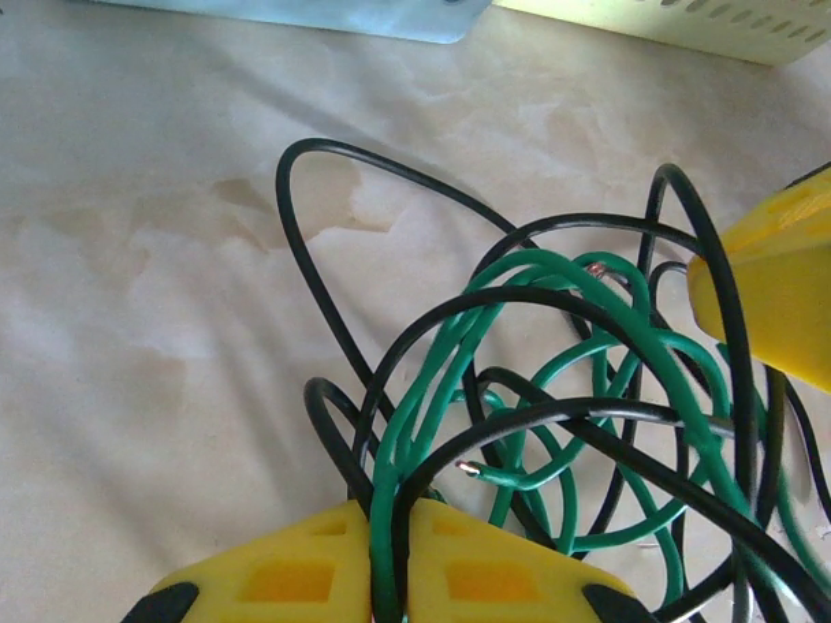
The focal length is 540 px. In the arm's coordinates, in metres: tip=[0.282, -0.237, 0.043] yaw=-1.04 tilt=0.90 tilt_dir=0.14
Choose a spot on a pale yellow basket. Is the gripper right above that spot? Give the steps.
Pale yellow basket: pixel (774, 33)
Going straight down, the gripper lands at: (330, 528)
Gap right in the image ≈ 0.191 m
Gap up in the image ≈ 0.210 m
Image right, in the arm's axes = (cos(yaw), sin(yaw)) = (cos(-1.04), sin(-1.04)) = (0.506, -0.862)
Image up, in the arm's axes = (-sin(yaw), cos(yaw)) = (0.862, 0.506)
Move = gap right × image right + gap up × image up = 0.191 × (0.506, -0.862) + 0.210 × (0.862, 0.506) = (0.278, -0.058) m
Target = tip + move = (0.282, -0.237) + (0.278, -0.058) = (0.560, -0.295) m
Distance to move = √(0.278² + (-0.058)²) = 0.284 m
Lined up (within 0.02 m)? 0.284 ≥ 0.02, so no
